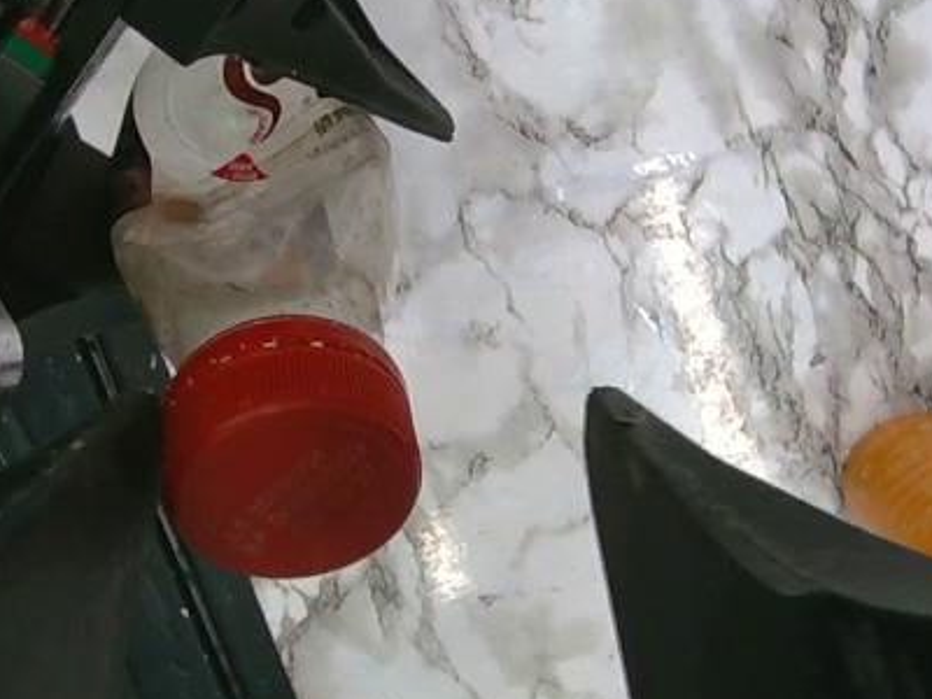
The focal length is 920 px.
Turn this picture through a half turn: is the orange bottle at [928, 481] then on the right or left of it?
left
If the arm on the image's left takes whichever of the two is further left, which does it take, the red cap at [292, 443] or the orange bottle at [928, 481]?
the red cap
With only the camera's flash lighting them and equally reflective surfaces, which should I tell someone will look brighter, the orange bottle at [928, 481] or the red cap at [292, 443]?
the red cap
